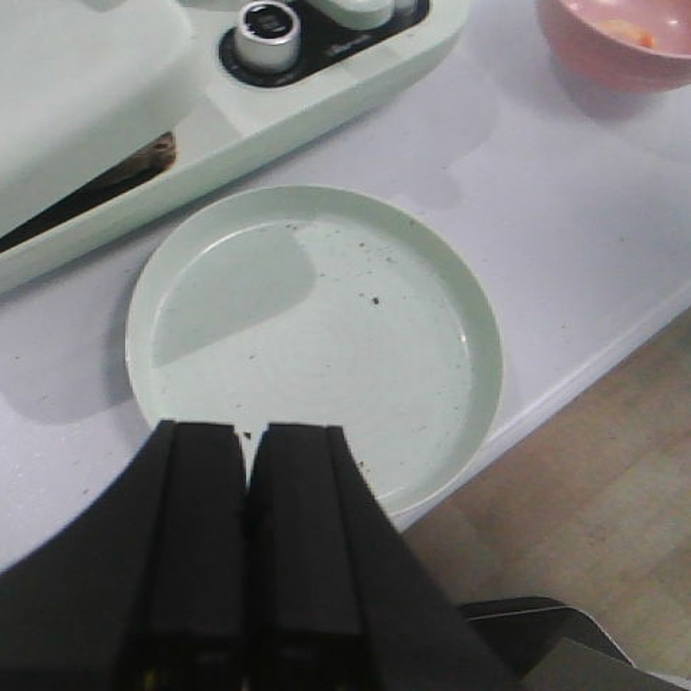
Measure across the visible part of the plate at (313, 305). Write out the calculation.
Actual span: about 18.5 cm
Edge pixels: (146, 267), (499, 400)
Span in the image = sqrt((499 - 146)^2 + (400 - 267)^2) = 377 px
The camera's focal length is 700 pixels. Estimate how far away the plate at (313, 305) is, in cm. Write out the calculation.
Depth = focal length * actual span / span in the image = 700 * 18.5 / 377 = 34.4 cm
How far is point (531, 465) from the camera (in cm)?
110.4
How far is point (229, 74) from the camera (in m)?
0.369
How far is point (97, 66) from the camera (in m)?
0.287
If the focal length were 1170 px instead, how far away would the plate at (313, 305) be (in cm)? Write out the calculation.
Depth = focal length * actual span / span in the image = 1170 * 18.5 / 377 = 57.4 cm
